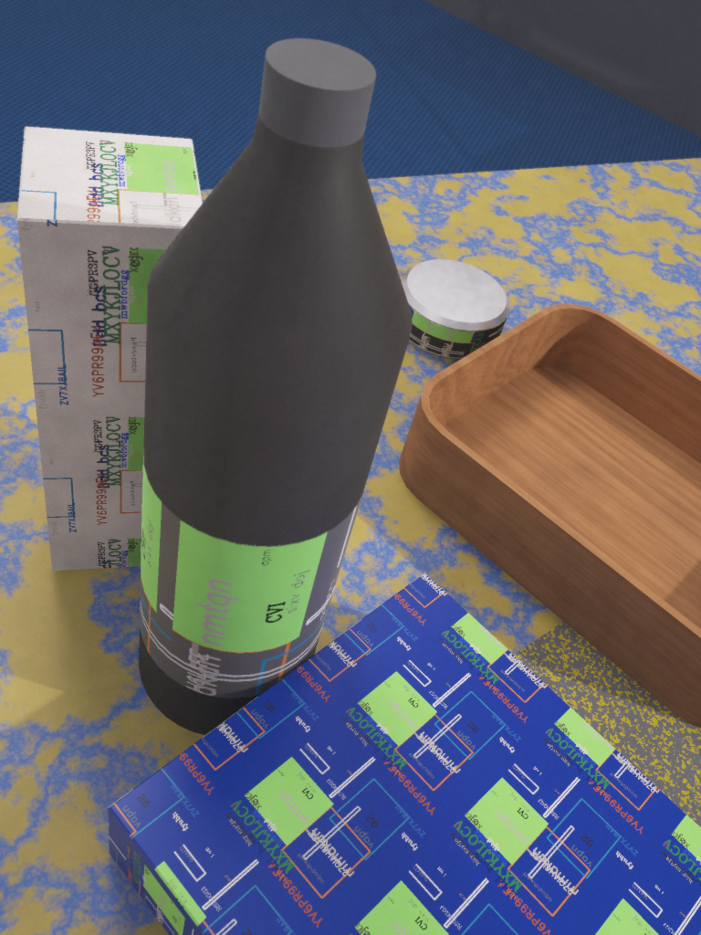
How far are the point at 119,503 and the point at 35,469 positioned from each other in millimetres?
104

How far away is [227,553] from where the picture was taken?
1.064 ft

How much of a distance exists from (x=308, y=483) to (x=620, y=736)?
0.891 feet

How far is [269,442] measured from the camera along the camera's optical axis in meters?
0.281

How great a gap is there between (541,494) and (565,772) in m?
0.221

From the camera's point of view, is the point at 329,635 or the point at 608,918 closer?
the point at 608,918

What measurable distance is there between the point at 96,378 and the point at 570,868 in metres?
0.287

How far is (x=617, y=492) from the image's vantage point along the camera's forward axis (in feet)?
1.948

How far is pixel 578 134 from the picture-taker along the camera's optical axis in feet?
8.369

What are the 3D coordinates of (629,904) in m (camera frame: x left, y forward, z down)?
(-0.114, 0.360, 0.178)

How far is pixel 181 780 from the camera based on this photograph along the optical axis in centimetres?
36.0

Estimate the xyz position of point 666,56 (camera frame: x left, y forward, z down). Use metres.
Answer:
(-0.947, 2.649, -1.231)

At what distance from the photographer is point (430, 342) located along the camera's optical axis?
2.141 ft

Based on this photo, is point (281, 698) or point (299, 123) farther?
point (281, 698)

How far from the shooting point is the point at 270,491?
0.979 feet

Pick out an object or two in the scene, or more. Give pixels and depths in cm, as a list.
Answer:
- bottle (265,393): 26.6 cm

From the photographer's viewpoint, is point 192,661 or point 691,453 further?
point 691,453

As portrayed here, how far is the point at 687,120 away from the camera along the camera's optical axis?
2.703m
